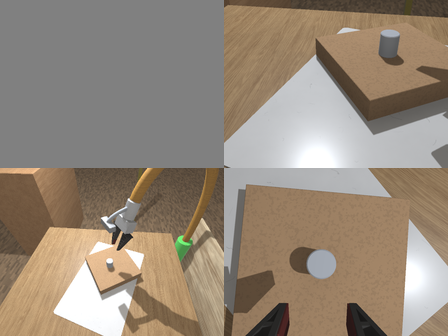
> Say how far pixel column 413, row 326 is from the box at column 307, row 228. Measure in cm.
22.1 centimetres
> Find the difference in distance from the camera, the box at column 307, row 228 versus the cylinder at column 321, row 263. Measure in cm.
4.1 centimetres
> Compute the depth of pixel column 442, row 303 in camera coordinates. Measure in cm.
30.7 centimetres
> Is the camera more than 30 centimetres away from pixel column 340, row 287? Write 1 for yes and 0 for no.
0
> Looking at this photo, what's the depth of pixel column 228, row 204, in cm?
28.2 centimetres
> How far away from the viewer does pixel column 231, row 326 sit, in cm?
27.6 centimetres
> What is the depth value of pixel column 375, row 274, in cm?
25.8 centimetres
> Could you estimate how far pixel column 352, row 259 is from the camera, in cm?
25.6 centimetres
